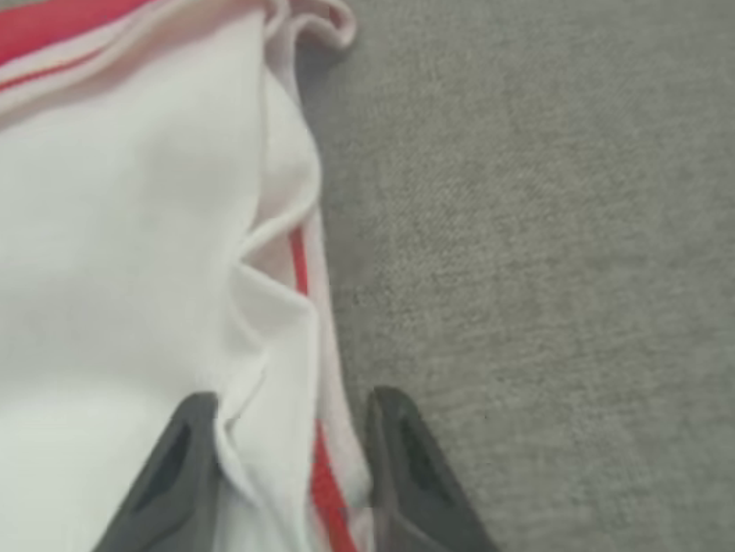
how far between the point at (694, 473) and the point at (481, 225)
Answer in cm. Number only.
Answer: 4.3
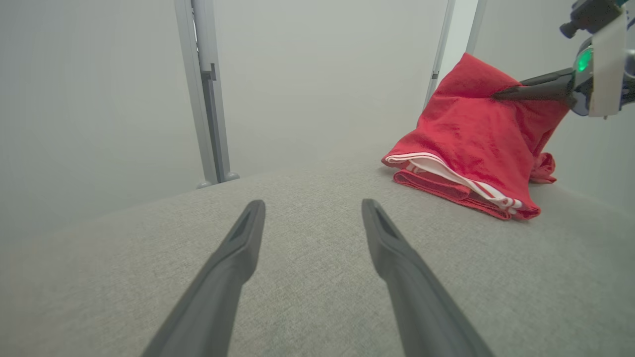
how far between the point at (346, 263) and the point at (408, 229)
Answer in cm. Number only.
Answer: 8.0
